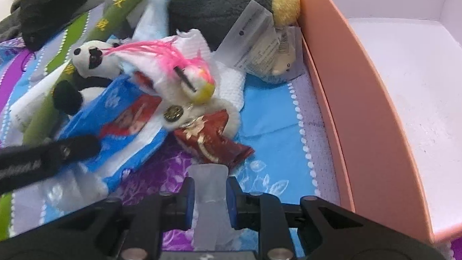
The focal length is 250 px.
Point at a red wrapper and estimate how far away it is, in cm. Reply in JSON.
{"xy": [214, 141], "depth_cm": 21.2}
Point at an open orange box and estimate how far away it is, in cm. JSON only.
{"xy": [362, 104], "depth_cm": 13.4}
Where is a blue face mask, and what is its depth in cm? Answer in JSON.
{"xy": [160, 13], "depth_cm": 26.0}
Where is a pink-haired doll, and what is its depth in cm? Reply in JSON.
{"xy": [191, 80], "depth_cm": 22.0}
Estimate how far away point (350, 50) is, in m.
0.14
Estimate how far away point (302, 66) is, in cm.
27.2
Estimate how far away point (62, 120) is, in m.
0.33
